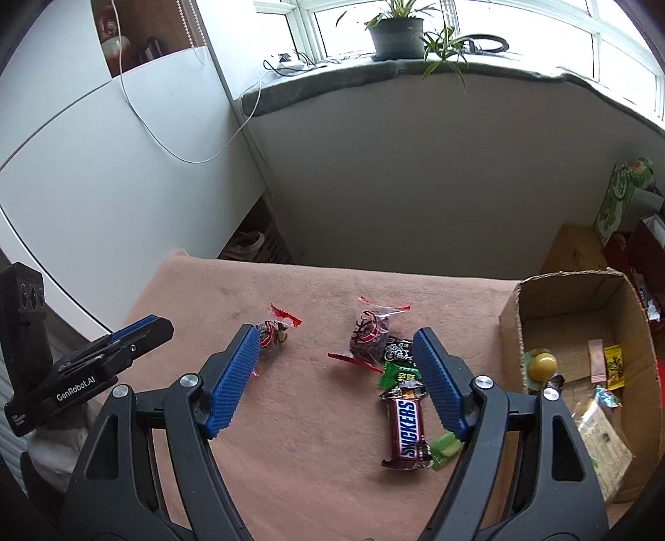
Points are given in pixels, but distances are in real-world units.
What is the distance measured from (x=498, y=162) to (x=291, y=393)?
25.99 inches

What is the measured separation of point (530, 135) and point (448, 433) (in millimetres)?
646

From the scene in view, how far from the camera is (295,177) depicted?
736 millimetres

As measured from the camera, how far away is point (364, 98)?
504 millimetres

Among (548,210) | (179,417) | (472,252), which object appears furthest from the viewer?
(472,252)

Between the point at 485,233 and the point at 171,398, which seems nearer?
the point at 171,398

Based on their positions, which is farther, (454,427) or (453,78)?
(453,78)

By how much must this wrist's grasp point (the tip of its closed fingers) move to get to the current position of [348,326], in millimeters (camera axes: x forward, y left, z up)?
(135, -14, -30)

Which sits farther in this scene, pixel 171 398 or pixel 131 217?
pixel 131 217

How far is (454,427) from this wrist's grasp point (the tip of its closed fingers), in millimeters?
78

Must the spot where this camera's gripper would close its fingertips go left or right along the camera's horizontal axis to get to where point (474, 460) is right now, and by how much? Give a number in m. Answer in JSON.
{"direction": "right", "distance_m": 0.033}

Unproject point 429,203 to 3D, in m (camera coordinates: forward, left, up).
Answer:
(0.678, -0.270, 0.168)

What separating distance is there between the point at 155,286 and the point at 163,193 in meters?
0.200

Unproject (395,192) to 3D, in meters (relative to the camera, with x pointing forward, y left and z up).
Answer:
(0.685, -0.171, 0.196)

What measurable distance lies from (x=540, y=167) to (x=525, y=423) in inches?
27.64

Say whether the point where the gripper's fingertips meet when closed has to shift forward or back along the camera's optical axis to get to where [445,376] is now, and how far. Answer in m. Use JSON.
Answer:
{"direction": "back", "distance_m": 0.053}

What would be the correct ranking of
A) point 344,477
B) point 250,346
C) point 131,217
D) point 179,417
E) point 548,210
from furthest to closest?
point 548,210
point 131,217
point 344,477
point 250,346
point 179,417

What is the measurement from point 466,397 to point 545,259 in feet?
3.063

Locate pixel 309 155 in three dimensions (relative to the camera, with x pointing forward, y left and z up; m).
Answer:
(0.667, 0.066, 0.297)

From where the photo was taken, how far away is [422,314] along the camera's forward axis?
0.252 meters

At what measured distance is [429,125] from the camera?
0.509 metres

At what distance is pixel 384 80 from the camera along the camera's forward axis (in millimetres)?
458

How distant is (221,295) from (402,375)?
263 mm

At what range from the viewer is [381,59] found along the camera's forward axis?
1.547ft

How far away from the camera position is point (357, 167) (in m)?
0.658

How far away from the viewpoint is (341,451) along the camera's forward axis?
0.589ft

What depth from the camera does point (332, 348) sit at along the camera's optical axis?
0.825ft
